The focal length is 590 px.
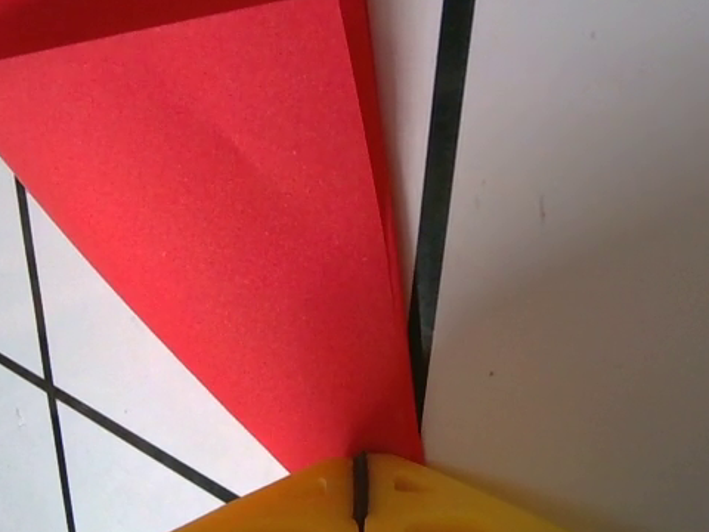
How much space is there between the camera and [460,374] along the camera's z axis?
7.9 cm

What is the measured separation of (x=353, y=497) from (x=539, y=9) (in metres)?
0.062

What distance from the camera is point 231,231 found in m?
0.090

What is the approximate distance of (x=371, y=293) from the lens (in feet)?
0.267

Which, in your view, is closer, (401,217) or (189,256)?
(401,217)

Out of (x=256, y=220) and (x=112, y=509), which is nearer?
(x=256, y=220)

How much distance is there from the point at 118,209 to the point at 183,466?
0.056 meters

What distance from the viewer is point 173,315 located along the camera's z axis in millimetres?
106

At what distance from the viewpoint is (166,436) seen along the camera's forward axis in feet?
0.405

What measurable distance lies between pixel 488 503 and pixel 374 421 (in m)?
0.022

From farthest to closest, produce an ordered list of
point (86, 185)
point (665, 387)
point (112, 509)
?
point (112, 509) > point (86, 185) > point (665, 387)

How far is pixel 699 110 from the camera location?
0.056m

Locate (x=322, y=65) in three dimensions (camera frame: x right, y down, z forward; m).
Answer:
(-0.004, -0.025, 0.073)

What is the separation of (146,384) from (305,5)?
85 millimetres

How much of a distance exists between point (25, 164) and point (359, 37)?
7.9 centimetres

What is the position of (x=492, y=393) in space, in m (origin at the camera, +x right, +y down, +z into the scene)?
(0.018, 0.017, 0.077)

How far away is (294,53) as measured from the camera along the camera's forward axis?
7.4cm

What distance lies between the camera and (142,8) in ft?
0.285

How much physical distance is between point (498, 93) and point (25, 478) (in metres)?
0.177

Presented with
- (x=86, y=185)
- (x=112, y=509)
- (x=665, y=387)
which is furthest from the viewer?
(x=112, y=509)

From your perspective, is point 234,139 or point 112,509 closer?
point 234,139

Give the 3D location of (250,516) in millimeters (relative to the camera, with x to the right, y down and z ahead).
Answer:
(-13, 31, 71)

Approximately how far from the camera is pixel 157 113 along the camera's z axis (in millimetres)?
91
